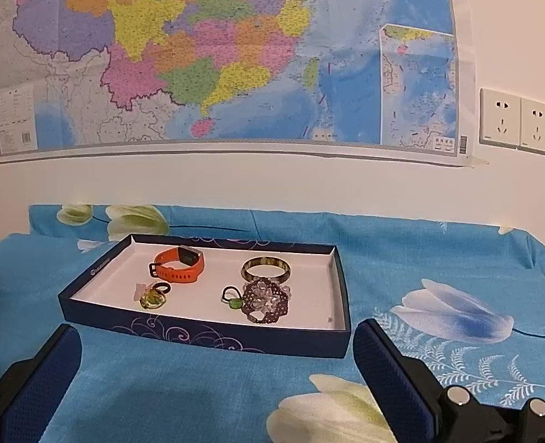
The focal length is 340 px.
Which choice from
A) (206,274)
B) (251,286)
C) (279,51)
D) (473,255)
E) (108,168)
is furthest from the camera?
(108,168)

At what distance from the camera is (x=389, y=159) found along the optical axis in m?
0.495

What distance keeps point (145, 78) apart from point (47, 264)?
337mm

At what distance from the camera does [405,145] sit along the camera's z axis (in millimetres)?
485

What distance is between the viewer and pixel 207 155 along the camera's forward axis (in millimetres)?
521

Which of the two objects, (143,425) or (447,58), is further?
(447,58)

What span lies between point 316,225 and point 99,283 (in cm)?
32.4

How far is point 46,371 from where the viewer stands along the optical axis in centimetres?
6.8

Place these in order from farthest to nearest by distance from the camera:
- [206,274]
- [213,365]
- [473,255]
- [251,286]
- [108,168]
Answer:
[108,168]
[473,255]
[206,274]
[251,286]
[213,365]

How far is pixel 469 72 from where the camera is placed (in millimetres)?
434

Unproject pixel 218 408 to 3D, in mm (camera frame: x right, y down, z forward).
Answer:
(-37, 142, 224)

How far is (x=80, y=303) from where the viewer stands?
29.2 cm

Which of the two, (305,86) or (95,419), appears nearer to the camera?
(95,419)

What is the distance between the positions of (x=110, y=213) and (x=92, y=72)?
261 mm

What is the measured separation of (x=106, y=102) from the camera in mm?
505

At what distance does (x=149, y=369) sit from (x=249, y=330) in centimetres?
9.5

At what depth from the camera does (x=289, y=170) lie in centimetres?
51.7

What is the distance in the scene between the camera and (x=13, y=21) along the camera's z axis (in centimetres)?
45.4

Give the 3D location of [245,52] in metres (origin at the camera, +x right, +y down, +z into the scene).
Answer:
(-0.033, -0.255, 0.461)

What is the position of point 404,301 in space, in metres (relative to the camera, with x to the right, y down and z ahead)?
(0.158, 0.092, 0.367)

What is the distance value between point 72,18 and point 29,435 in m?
0.660

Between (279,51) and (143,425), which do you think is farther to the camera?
(279,51)

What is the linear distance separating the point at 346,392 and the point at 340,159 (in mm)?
350
